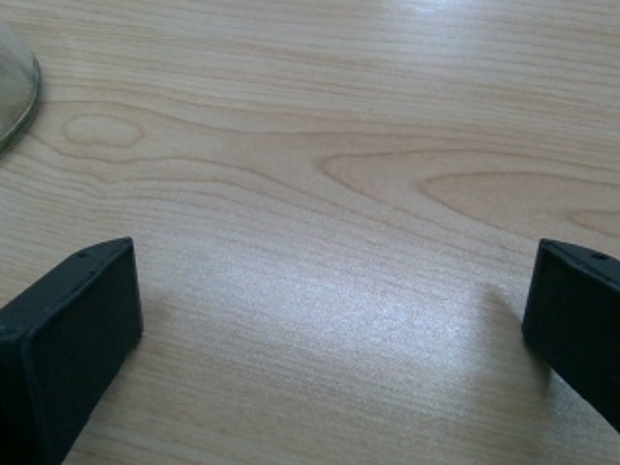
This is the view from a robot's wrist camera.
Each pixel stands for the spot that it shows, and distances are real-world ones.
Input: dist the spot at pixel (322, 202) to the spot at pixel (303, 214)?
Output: Roughly 6 mm.
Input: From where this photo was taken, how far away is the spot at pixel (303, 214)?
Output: Roughly 112 mm.
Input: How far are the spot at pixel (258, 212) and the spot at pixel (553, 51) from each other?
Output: Roughly 115 mm.
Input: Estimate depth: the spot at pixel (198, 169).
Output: Roughly 117 mm.
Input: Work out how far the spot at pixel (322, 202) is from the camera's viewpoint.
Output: Roughly 114 mm.
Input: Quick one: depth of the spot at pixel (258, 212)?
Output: Roughly 112 mm.
